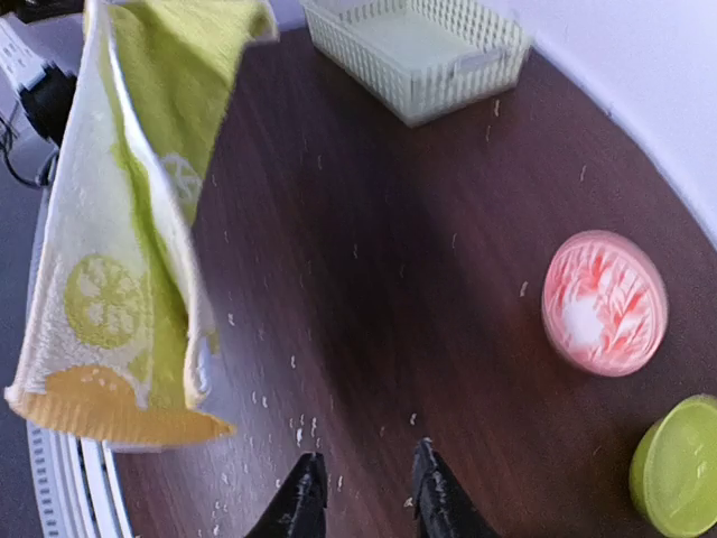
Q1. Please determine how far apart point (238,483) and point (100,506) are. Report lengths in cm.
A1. roughly 15.8 centimetres

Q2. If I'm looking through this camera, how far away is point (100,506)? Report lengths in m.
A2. roughly 0.251 metres

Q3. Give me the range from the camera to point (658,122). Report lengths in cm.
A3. roughly 38.7 centimetres

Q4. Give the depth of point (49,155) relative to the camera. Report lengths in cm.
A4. roughly 47.6 centimetres

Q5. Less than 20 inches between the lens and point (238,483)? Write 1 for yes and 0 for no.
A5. 1

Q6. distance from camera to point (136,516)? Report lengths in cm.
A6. roughly 24.9 centimetres

